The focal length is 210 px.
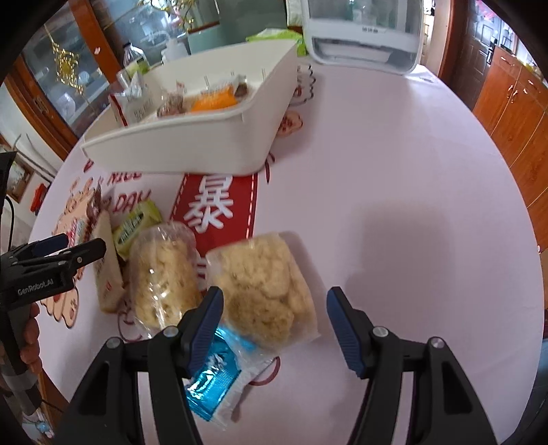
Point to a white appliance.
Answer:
[362, 30]

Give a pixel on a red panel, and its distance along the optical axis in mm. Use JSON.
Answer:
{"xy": [219, 208], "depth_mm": 201}

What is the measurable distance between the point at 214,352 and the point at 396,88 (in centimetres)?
47.8

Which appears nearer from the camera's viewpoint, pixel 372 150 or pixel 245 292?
pixel 245 292

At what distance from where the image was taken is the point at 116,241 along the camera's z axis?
18.4 cm

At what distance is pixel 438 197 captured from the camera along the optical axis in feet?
0.57

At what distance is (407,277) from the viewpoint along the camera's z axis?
149mm

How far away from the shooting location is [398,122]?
0.751ft

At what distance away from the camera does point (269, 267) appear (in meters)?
0.14

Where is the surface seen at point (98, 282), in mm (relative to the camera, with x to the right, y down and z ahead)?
(-184, 48, 156)

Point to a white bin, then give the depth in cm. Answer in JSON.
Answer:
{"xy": [192, 147], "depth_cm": 17.5}

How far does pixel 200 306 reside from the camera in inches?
3.78

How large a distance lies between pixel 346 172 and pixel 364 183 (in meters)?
0.02

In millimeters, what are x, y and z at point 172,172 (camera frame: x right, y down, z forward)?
(-127, -79, 229)

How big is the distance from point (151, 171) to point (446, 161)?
39.2cm

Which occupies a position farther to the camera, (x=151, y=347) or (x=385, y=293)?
(x=385, y=293)

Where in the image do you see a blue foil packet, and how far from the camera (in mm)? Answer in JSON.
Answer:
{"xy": [215, 380], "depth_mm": 118}

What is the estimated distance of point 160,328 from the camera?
0.440ft

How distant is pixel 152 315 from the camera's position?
0.447ft

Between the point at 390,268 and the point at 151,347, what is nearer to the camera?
the point at 151,347

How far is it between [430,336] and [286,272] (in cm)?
13.7
